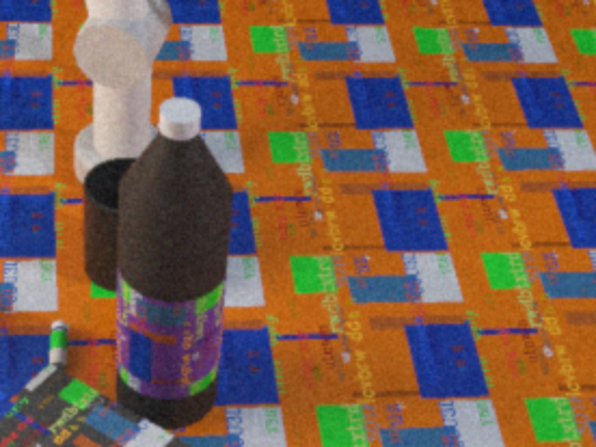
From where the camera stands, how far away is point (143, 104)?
1.464 metres

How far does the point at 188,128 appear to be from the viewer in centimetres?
111.5

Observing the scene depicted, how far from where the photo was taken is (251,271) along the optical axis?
1450mm

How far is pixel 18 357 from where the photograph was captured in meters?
1.341

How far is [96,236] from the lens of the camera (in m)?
1.375

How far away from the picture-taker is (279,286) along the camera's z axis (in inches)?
56.64

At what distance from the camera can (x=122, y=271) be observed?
1202 millimetres
